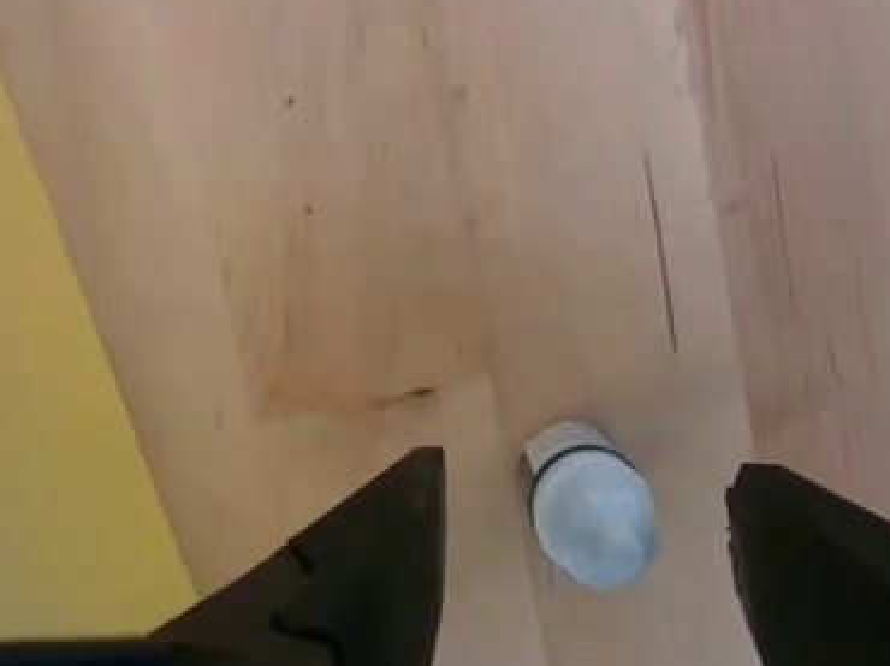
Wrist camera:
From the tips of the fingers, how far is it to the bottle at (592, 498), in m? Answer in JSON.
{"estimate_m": 0.002}
